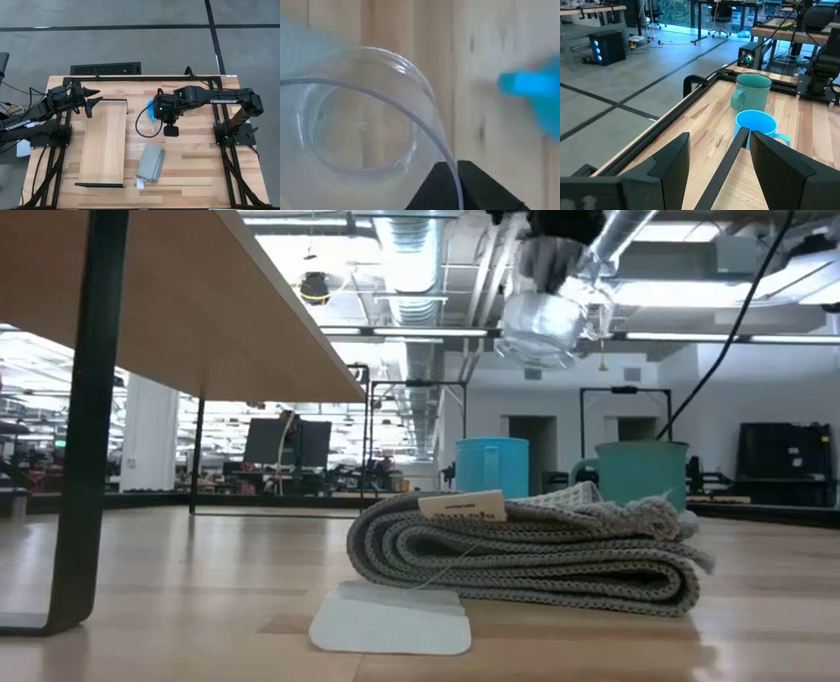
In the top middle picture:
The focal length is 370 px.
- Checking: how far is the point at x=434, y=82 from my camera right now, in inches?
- 12.2 in
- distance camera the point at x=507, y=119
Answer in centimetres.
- 31.3 cm
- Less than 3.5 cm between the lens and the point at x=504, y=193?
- no
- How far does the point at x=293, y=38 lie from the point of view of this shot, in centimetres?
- 28.5 cm
